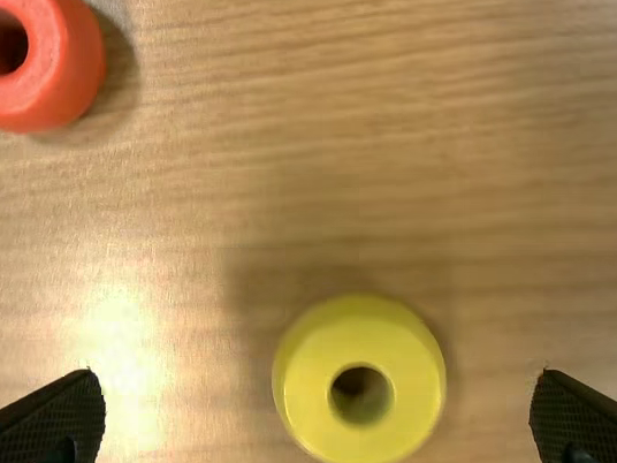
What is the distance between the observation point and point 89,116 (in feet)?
0.436

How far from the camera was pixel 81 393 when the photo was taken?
0.088 metres

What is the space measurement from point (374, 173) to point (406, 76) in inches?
1.16

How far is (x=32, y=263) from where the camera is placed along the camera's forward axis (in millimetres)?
138

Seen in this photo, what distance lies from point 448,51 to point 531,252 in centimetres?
6.5

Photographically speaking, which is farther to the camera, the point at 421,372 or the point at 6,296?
the point at 6,296

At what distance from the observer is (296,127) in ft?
0.431

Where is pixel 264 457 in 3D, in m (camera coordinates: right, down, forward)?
(-0.014, 0.072, 0.142)

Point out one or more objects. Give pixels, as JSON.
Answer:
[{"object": "yellow ring", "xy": [360, 381]}]

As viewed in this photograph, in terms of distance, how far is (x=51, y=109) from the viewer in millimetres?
118

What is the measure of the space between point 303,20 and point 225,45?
0.94 inches

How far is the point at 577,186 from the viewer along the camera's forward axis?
0.131 m

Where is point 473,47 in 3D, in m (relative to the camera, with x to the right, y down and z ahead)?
(0.048, -0.053, 0.128)

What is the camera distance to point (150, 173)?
0.134 m

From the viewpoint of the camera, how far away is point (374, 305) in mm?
120

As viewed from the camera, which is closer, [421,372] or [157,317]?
[421,372]

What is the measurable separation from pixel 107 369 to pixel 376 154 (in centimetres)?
10.7
